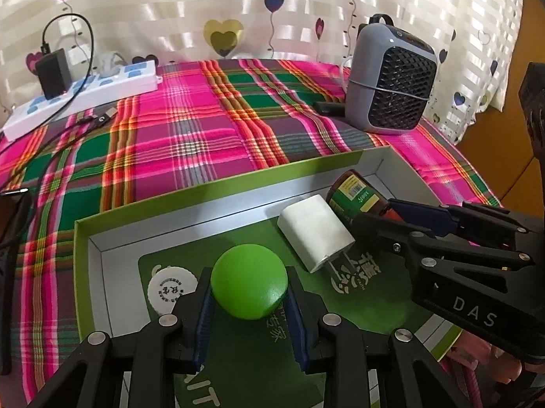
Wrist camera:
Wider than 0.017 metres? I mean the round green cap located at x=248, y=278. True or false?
true
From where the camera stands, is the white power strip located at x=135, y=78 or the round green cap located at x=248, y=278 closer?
the round green cap
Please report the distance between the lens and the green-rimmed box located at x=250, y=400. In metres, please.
0.093 metres
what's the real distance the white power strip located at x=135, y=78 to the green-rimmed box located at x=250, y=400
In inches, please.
13.5 inches
